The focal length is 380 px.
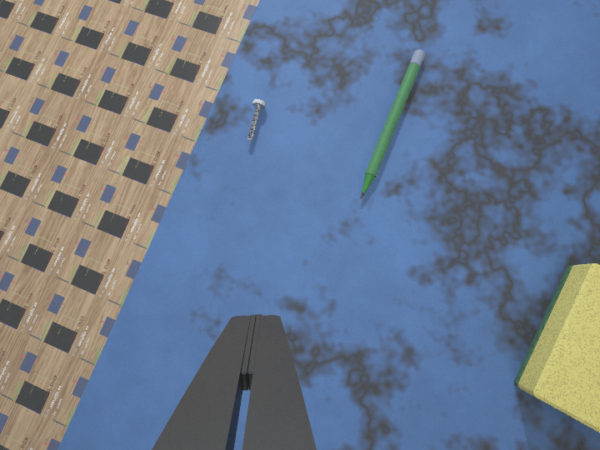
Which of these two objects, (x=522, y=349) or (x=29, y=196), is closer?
(x=522, y=349)

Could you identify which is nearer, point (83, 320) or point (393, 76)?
point (393, 76)

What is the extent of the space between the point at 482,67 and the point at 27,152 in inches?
51.05

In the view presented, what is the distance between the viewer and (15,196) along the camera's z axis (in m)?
1.136

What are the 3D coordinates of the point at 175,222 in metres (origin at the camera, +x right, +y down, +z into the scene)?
(-0.112, -0.003, 0.338)

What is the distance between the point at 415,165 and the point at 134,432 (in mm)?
328

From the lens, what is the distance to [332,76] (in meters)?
0.350

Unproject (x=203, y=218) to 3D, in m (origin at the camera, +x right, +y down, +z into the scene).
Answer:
(-0.086, -0.006, 0.337)

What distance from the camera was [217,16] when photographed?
46.73 inches

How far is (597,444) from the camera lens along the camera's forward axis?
0.286 metres

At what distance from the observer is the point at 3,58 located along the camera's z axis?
47.96 inches

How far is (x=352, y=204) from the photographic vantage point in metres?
0.329

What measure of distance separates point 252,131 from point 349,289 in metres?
0.164

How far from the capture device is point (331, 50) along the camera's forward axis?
0.355 m

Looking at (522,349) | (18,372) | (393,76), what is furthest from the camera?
(18,372)

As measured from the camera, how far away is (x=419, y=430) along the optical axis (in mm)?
296

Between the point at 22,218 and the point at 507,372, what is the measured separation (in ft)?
4.251

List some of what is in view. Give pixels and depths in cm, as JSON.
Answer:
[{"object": "pen", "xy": [392, 119], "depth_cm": 32.9}, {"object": "sponge", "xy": [568, 348], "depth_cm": 26.9}, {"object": "bolt", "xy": [255, 118], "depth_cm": 34.1}]
